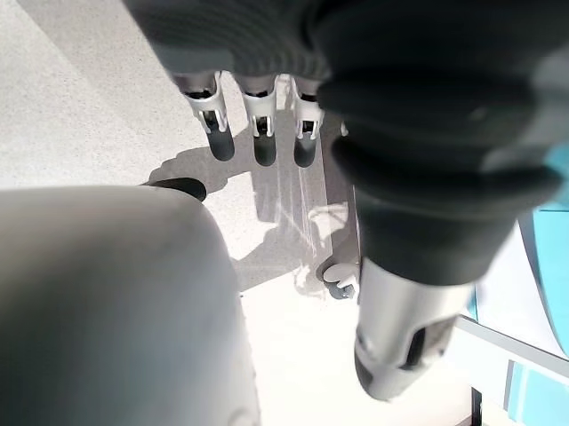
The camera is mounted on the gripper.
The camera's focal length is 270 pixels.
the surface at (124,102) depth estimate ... 592 millimeters
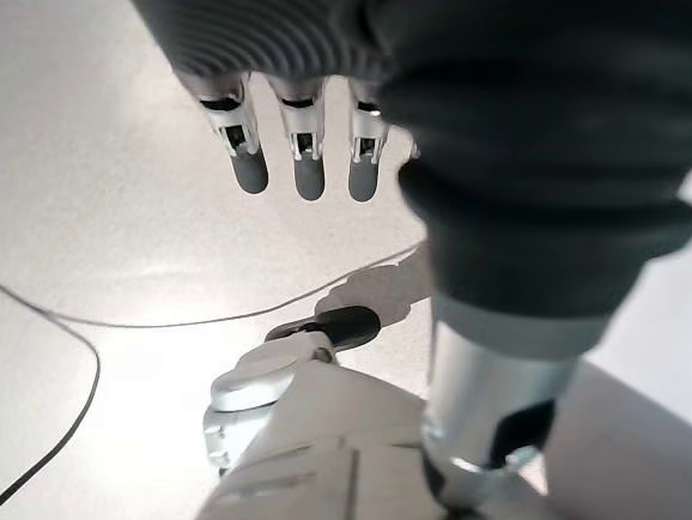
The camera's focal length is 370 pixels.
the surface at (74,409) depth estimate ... 571 millimeters
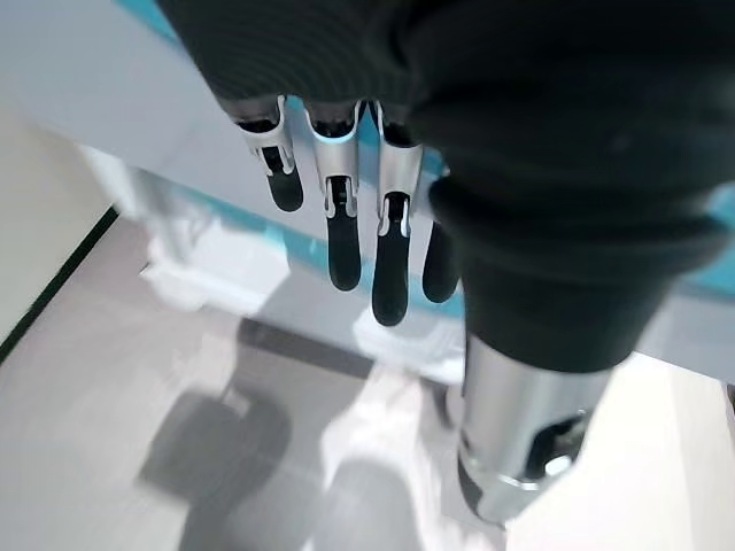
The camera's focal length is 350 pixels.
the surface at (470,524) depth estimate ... 646 millimeters
